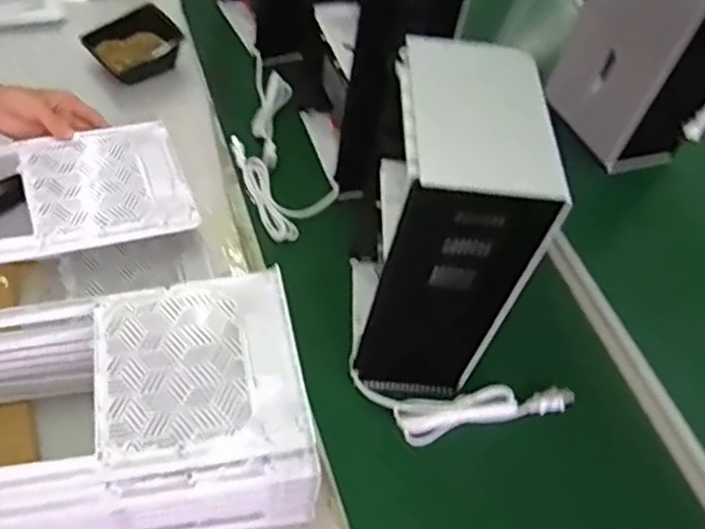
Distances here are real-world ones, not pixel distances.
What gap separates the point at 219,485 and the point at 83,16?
968mm

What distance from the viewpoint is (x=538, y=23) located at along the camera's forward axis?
1819 millimetres

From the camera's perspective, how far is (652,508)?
2.864 feet

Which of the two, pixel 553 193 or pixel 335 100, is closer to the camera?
pixel 553 193

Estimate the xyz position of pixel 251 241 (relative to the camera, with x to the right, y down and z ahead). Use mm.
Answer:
(-144, -33, 961)

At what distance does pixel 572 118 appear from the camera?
3.933ft

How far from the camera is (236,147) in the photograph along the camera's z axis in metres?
1.069

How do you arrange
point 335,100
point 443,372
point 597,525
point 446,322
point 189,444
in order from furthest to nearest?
point 335,100 > point 597,525 > point 443,372 > point 446,322 > point 189,444

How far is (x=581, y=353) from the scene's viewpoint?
993 mm

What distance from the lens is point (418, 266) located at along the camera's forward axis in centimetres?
65.9

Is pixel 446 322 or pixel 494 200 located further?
pixel 446 322

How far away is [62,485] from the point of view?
0.553 metres

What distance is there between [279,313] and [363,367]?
186 mm

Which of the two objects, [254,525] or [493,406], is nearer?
[254,525]

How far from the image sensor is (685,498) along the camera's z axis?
0.856 m

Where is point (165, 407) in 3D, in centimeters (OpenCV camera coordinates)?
(-16.9, 12.9, 59.4)

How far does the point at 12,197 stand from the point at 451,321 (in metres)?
0.625

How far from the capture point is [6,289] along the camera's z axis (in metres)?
0.798

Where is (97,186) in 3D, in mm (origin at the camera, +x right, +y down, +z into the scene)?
(-316, -97, 825)

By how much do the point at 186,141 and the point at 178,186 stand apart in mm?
240

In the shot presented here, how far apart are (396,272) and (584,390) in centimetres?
45.4

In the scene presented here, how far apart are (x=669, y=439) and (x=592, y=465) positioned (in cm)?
10.3

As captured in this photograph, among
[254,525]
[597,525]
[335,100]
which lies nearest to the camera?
[254,525]
